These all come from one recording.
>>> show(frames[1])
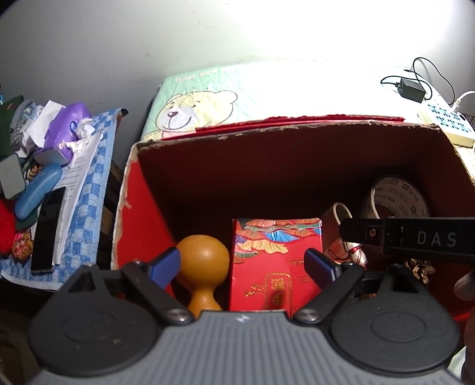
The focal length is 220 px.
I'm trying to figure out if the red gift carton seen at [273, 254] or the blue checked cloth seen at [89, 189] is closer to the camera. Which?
It looks like the red gift carton is nearer.

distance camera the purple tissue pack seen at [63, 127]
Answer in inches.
The purple tissue pack seen at [63, 127] sits about 12.9 inches away.

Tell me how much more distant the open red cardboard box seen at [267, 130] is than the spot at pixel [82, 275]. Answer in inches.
Approximately 3.1 inches.

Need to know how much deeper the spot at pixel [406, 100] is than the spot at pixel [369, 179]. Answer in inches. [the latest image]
The spot at pixel [406, 100] is 6.0 inches farther back.

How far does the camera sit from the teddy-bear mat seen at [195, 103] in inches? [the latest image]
It's 15.0 inches away.

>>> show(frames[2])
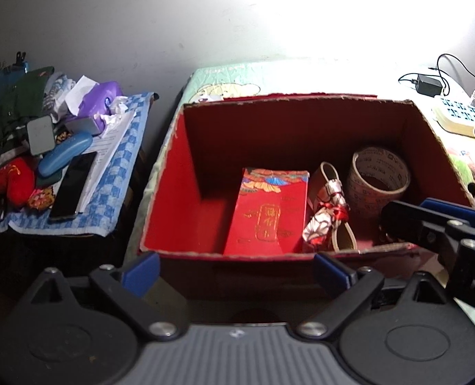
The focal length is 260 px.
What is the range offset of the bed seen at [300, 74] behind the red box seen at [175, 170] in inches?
Something like 11.3 inches.

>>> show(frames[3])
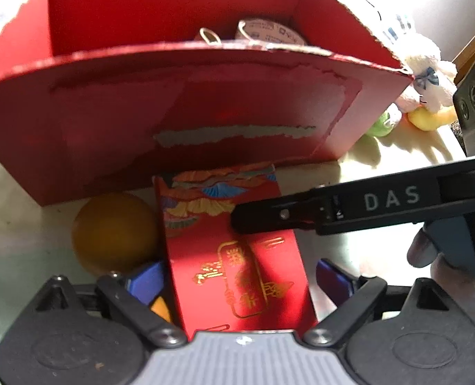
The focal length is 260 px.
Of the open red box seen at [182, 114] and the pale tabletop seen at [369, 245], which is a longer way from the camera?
The pale tabletop.

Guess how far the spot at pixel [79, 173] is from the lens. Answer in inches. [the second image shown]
Roughly 17.4 inches.

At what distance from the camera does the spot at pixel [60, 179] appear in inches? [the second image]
Roughly 18.0 inches.

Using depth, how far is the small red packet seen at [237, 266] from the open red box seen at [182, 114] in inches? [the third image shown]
Just about 3.4 inches.

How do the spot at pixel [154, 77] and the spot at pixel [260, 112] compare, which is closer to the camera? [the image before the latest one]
The spot at pixel [260, 112] is closer to the camera.

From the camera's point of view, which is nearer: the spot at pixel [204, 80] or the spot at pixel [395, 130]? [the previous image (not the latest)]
That's the spot at pixel [395, 130].

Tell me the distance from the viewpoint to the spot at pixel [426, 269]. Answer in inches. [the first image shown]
Close to 6.5 inches.

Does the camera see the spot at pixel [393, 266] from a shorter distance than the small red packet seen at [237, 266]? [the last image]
No.

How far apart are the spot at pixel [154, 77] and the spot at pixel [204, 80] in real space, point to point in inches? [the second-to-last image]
I get 7.0 inches.

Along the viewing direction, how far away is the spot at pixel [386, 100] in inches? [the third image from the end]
Looks like 14.8 inches.

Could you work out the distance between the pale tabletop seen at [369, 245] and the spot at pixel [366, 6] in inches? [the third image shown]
33.1 inches

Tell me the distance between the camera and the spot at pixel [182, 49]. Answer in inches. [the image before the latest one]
The spot at pixel [182, 49] sits about 23.0 inches away.

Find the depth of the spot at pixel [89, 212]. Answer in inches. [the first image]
11.6 inches.

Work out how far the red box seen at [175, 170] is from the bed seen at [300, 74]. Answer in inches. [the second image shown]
About 17.2 inches.

